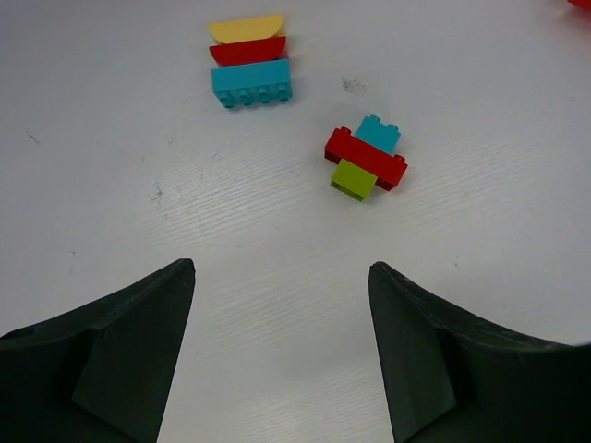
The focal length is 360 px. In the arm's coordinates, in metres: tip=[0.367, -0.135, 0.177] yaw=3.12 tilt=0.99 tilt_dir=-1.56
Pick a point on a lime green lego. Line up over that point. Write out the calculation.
Lime green lego: at (352, 180)
Spot straight below the gripper: (294, 266)
Offset right in the image ~ 0.046 m
Offset up in the image ~ 0.066 m
Image right, in the arm's axes = (cos(yaw), sin(yaw)) = (cos(3.12), sin(3.12)) = (-1.000, 0.022)
Image up, in the arm's axes = (-sin(yaw), cos(yaw)) = (-0.022, -1.000)
Move = offset right * image right + offset up * image up = 0.046 * (-1.000, 0.022) + 0.066 * (-0.022, -1.000) = (-0.047, -0.065) m
New position = tip + move = (0.367, -0.135) + (-0.047, -0.065) = (0.320, -0.200) m
Distance to move = sqrt((-0.047)**2 + (-0.065)**2) = 0.080 m
Already lined up (within 0.02 m)? 0.080 >= 0.02, so no
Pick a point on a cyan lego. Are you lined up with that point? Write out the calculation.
Cyan lego: at (263, 82)
Spot straight below the gripper: (294, 266)
Offset right in the image ~ -0.023 m
Offset up in the image ~ 0.145 m
Image right, in the arm's axes = (cos(yaw), sin(yaw)) = (cos(3.12), sin(3.12)) = (-1.000, 0.022)
Image up, in the arm's axes = (-sin(yaw), cos(yaw)) = (-0.022, -1.000)
Move = offset right * image right + offset up * image up = -0.023 * (-1.000, 0.022) + 0.145 * (-0.022, -1.000) = (0.020, -0.146) m
New position = tip + move = (0.367, -0.135) + (0.020, -0.146) = (0.387, -0.281) m
Distance to move = sqrt(0.020**2 + (-0.146)**2) = 0.147 m
Lined up (within 0.02 m)? 0.147 >= 0.02, so no
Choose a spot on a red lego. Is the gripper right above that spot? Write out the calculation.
Red lego: at (389, 168)
Spot straight below the gripper: (294, 266)
Offset right in the image ~ 0.073 m
Offset up in the image ~ 0.075 m
Image right, in the arm's axes = (cos(yaw), sin(yaw)) = (cos(3.12), sin(3.12)) = (-1.000, 0.022)
Image up, in the arm's axes = (-sin(yaw), cos(yaw)) = (-0.022, -1.000)
Move = offset right * image right + offset up * image up = 0.073 * (-1.000, 0.022) + 0.075 * (-0.022, -1.000) = (-0.075, -0.073) m
New position = tip + move = (0.367, -0.135) + (-0.075, -0.073) = (0.292, -0.208) m
Distance to move = sqrt((-0.075)**2 + (-0.073)**2) = 0.105 m
Lined up (within 0.02 m)? 0.105 >= 0.02, so no
